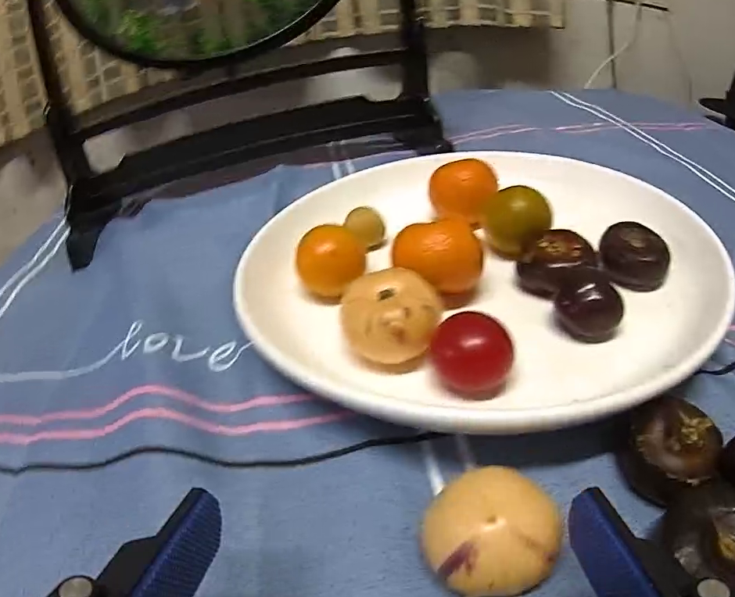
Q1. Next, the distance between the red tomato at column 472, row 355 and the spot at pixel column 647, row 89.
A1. 130.3 centimetres

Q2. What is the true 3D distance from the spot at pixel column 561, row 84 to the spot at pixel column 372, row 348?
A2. 115.0 centimetres

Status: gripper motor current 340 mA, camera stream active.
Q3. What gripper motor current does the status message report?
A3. The reported gripper motor current is 340 mA.

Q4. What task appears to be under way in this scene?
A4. The gripper appears to be picking up or putting down a tan fruit near a plate of fruit.

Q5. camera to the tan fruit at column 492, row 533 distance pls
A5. 11.5 centimetres

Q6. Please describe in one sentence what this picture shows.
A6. A gripper with two blue-padded fingers is positioned around a tan fruit on a blue tablecloth, in front of a white plate holding assorted orange, green, red, tan and dark purple fruits.

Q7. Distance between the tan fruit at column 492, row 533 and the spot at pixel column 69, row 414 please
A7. 20.5 centimetres

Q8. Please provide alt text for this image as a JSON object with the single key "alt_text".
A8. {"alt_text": "Gripper fingers on either side of a tan fruit on a blue tablecloth, with a white plate of colourful fruits behind it"}

